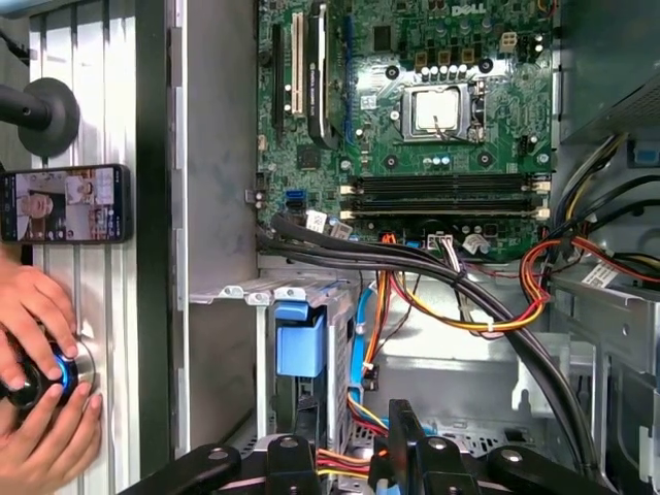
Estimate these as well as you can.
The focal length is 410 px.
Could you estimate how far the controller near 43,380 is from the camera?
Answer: ~0.396 meters.
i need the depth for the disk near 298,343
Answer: ~0.219 meters.
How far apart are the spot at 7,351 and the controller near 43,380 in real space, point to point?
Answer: ~0.042 meters.
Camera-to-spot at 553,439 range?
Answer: ~0.314 meters.
